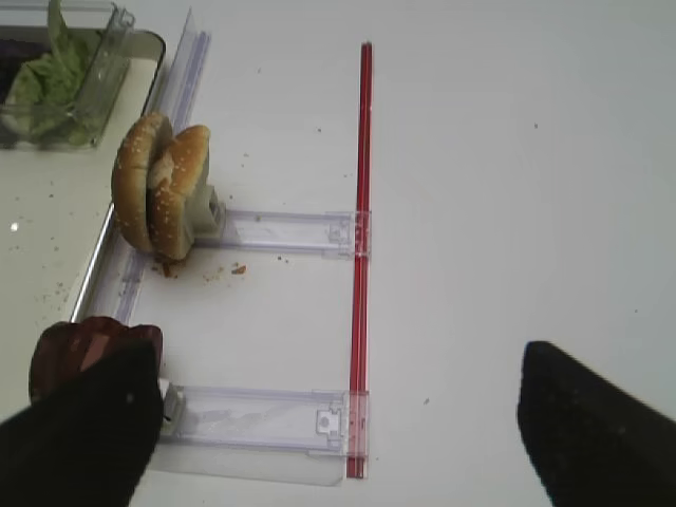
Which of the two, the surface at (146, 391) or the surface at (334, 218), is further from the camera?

The surface at (334, 218).

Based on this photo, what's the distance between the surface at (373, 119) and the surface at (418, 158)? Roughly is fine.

6 centimeters.

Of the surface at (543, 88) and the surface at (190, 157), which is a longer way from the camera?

The surface at (543, 88).

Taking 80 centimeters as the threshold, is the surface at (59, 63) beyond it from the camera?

No.

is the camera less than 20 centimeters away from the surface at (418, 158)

No.

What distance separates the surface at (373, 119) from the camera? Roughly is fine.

47 centimeters.

